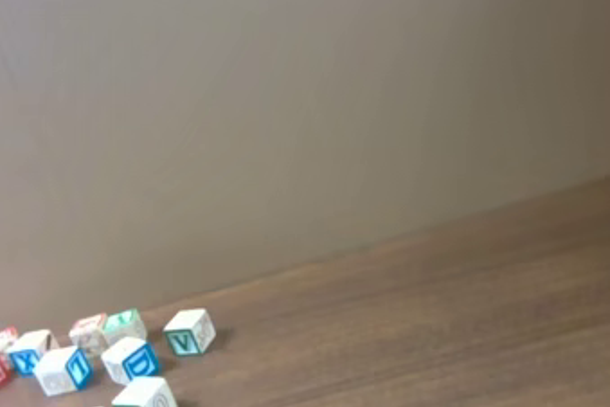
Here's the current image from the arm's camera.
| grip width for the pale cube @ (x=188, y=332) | 42 mm |
